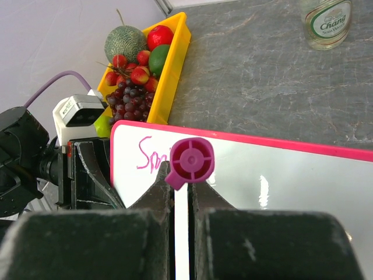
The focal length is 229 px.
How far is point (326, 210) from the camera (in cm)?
13.6
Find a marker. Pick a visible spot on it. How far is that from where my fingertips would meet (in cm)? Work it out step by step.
Where the fingertips would meet: pixel (181, 168), depth ≈ 14.9 cm
Marker: pixel (190, 163), depth ≈ 9.6 cm
Forward = object depth − fingertip depth = 9.6 − 14.9 = -5.3 cm
Right of the fingertips ≈ 0.4 cm
Down from the fingertips ≈ -0.9 cm
Straight-line distance = √(forward² + right² + down²) = √((-5.3)² + 0.4² + (-0.9)²) = 5.4 cm
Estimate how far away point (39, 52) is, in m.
0.608
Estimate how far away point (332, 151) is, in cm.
13.5
